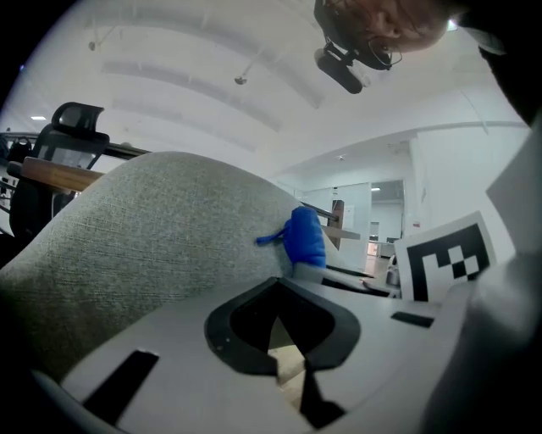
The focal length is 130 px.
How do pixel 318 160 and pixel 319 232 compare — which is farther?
pixel 318 160

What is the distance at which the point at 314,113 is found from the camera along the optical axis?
237.5 cm

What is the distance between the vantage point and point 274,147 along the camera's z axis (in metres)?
3.472

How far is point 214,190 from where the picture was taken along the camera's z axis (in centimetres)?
13.3

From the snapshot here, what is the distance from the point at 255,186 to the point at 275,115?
3.841m

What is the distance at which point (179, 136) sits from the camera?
3.470m

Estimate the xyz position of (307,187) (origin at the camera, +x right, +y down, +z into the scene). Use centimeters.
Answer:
(128.8, -106.5, 455.9)

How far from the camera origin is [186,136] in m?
3.570

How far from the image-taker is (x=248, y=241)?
14.1 cm

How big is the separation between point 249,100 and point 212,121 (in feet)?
4.418

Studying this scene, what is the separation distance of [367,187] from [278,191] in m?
3.909

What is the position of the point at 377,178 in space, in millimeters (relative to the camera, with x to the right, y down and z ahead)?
(2627, -963, 2627)

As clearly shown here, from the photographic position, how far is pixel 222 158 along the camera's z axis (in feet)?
15.904

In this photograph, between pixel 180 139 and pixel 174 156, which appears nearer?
pixel 174 156

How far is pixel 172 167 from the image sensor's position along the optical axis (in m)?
0.108

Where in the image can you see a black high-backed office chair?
[74, 128]

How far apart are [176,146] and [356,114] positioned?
5800 mm

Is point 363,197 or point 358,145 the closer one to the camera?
point 358,145
